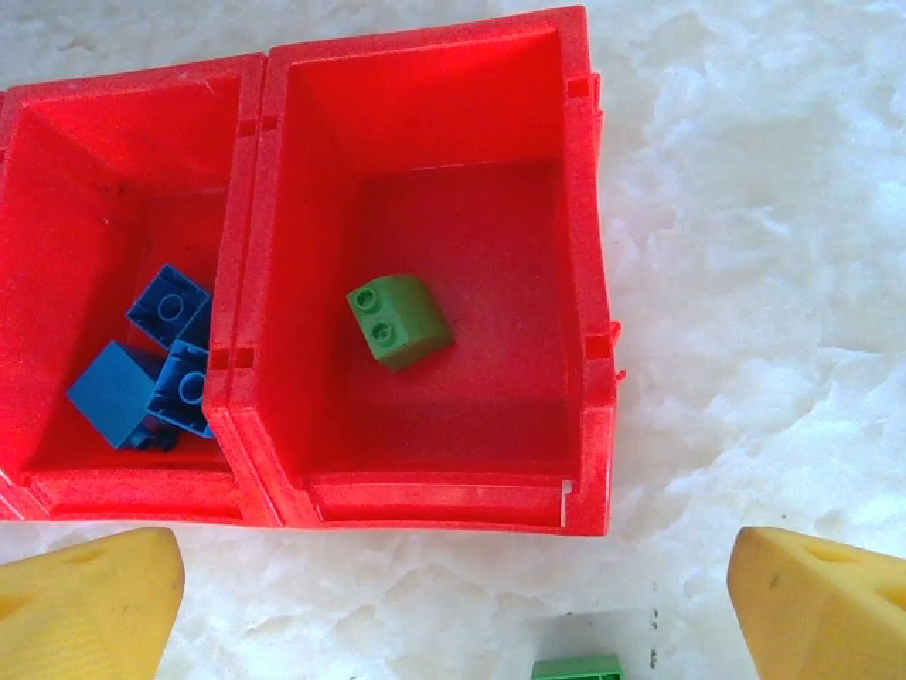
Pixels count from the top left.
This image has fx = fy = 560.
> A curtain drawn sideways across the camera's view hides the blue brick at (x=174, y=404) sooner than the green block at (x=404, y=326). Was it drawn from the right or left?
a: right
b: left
b
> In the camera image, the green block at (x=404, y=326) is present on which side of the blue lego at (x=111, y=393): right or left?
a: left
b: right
b
